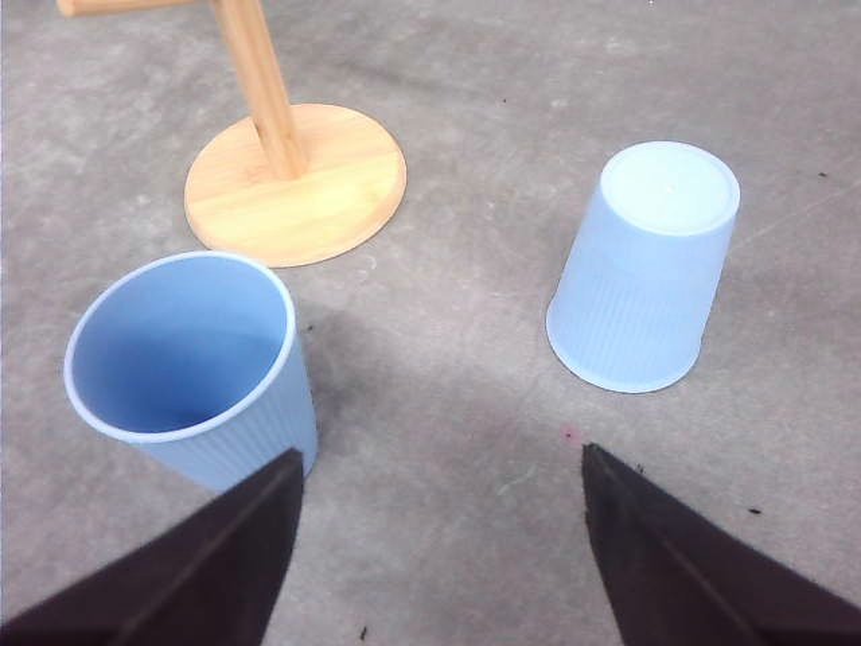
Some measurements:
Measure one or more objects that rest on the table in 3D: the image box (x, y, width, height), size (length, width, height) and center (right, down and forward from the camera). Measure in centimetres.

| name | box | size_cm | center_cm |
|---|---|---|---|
| blue plastic cup | [546, 141, 194, 252] | [6.6, 6.5, 10.8] | [9.9, -1.8, 29.2] |

